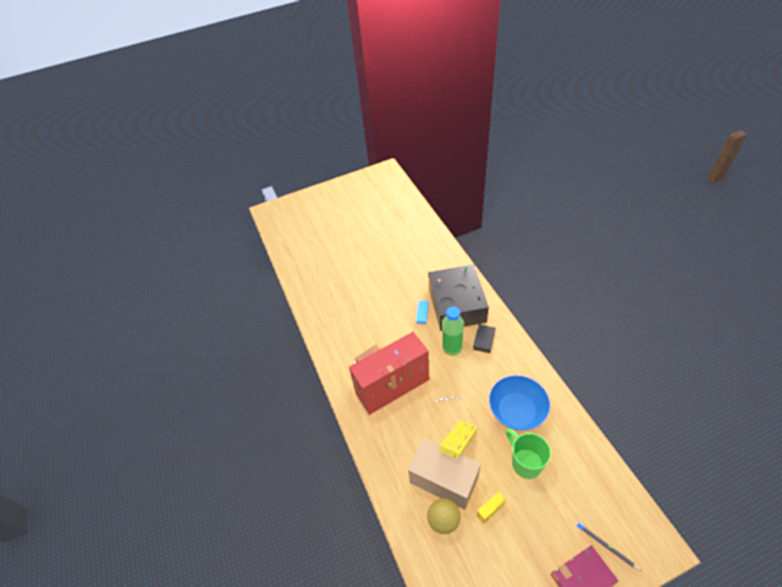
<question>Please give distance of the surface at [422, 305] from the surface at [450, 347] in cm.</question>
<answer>16.6</answer>
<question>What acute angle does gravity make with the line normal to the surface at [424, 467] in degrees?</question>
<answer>0</answer>
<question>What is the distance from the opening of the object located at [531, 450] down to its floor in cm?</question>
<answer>7.1</answer>
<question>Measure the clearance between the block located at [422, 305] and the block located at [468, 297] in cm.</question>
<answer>1.1</answer>
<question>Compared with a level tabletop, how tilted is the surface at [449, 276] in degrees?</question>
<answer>0</answer>
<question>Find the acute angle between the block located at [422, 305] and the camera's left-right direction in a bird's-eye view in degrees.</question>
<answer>82</answer>
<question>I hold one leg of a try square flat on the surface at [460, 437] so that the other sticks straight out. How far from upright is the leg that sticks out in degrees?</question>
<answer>41</answer>
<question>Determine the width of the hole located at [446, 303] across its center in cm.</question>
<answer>3.7</answer>
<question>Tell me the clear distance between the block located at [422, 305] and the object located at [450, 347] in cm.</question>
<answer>7.1</answer>
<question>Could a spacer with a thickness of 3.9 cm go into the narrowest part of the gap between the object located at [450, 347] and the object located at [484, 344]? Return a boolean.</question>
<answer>False</answer>
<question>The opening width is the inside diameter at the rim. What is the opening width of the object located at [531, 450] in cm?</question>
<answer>7.3</answer>
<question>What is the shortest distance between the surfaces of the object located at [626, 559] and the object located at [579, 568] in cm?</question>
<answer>2.0</answer>
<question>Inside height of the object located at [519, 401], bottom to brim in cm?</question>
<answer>3.9</answer>
